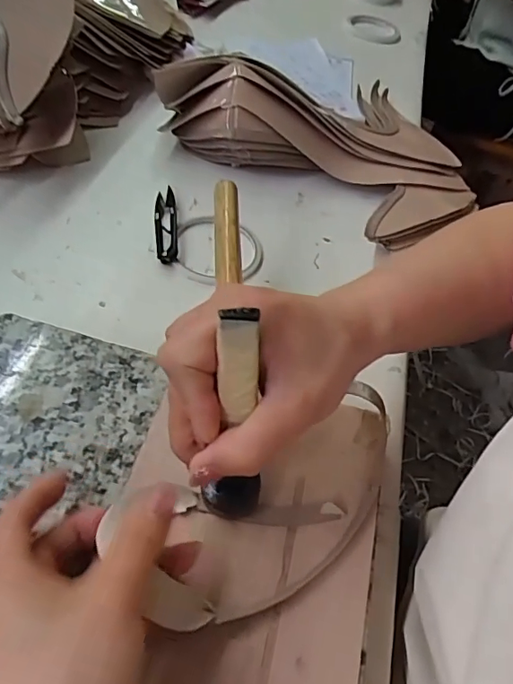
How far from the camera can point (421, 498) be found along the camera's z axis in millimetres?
1084

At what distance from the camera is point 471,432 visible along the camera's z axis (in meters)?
1.246

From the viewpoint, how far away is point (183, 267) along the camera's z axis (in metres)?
0.445

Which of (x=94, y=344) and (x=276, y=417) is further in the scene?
(x=94, y=344)

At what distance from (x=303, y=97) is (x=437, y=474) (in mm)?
919

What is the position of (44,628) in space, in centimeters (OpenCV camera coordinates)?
(-7.6, 10.2, 18.2)

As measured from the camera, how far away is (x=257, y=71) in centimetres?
53.8

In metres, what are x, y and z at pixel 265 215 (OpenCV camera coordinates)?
(0.009, -0.126, 0.509)

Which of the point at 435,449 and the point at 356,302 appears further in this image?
the point at 435,449

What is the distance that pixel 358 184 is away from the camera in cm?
54.9

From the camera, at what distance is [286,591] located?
10.78 inches

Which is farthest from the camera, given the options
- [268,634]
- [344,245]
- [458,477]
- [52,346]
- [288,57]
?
[458,477]

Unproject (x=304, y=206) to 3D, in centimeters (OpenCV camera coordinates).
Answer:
(5.0, -14.3, 53.5)

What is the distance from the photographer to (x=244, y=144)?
517 mm

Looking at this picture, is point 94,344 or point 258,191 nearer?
point 94,344

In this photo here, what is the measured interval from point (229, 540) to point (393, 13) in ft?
3.169

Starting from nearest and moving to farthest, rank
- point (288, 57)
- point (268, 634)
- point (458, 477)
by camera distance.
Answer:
1. point (268, 634)
2. point (288, 57)
3. point (458, 477)

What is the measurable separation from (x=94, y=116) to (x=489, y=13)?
0.993 metres

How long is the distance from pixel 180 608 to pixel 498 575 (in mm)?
150

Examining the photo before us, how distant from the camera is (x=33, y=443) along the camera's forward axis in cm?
30.5

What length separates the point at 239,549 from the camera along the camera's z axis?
28.4cm

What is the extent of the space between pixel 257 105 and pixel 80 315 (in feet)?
0.906

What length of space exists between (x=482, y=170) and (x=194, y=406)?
1.310 m
